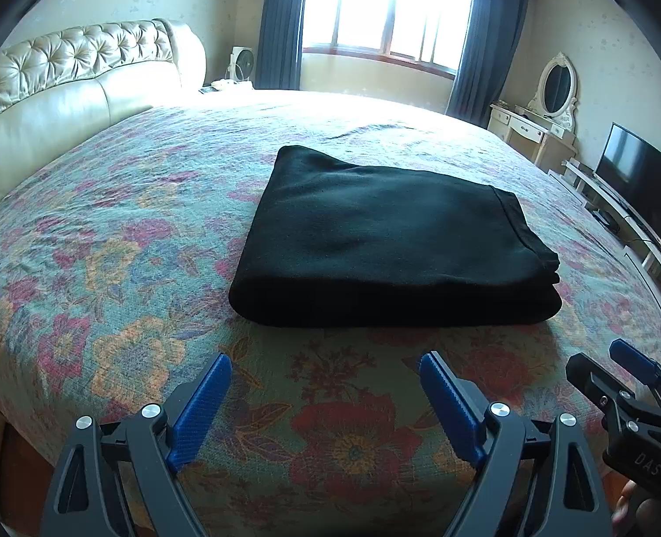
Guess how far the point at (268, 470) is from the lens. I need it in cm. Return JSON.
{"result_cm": 11.7}
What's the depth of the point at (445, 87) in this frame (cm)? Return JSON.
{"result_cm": 235.2}
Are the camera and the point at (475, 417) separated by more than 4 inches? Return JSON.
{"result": false}
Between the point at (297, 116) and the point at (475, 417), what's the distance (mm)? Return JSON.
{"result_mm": 826}
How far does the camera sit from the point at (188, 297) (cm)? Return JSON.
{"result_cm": 19.4}
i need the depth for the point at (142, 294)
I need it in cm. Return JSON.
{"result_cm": 18.8}
